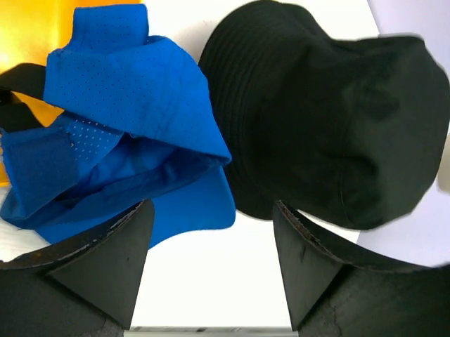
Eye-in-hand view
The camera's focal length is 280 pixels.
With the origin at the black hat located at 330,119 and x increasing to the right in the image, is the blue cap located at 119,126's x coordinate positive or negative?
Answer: negative
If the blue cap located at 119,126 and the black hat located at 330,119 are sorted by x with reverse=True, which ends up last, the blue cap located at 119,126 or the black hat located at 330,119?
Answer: the blue cap
